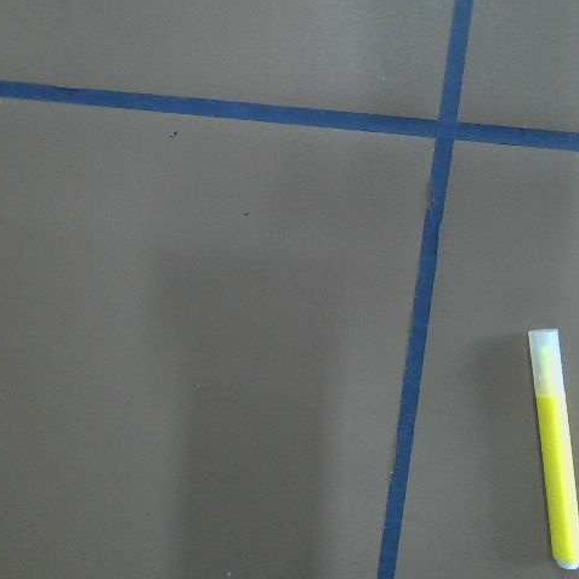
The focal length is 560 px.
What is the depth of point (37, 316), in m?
0.350
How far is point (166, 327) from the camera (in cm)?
34.1
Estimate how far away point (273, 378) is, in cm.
33.5
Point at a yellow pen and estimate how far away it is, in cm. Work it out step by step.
Position in the image: (543, 341)
Edges: (542, 450), (571, 447)
Apparent size = √((571 − 542)² + (450 − 447)²) = 29 px
Real size ≈ 1.6 cm
Depth = focal length × real size ÷ apparent size = 560 × 1.6 ÷ 29 = 30.9 cm
